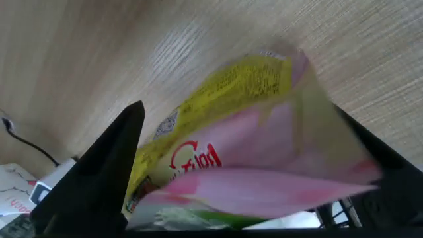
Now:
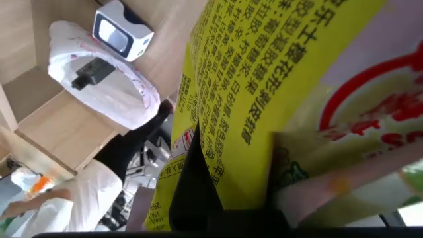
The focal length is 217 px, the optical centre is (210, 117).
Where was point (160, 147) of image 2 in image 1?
out of view
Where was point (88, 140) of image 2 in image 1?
out of view
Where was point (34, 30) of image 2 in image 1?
out of view
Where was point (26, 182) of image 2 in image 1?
out of view
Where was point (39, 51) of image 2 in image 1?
out of view
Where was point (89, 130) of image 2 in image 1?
out of view
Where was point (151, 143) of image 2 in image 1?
out of view
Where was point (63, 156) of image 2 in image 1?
out of view
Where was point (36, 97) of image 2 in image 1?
out of view
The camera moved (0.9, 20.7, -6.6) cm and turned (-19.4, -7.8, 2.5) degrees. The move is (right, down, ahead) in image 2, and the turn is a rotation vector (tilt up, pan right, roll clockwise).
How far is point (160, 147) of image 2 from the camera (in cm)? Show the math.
Match in image 1: out of view, so can't triangulate
Depth ≈ 242.5 cm
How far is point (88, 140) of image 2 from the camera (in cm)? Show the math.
Match in image 1: out of view, so can't triangulate
Depth ≈ 99.7 cm
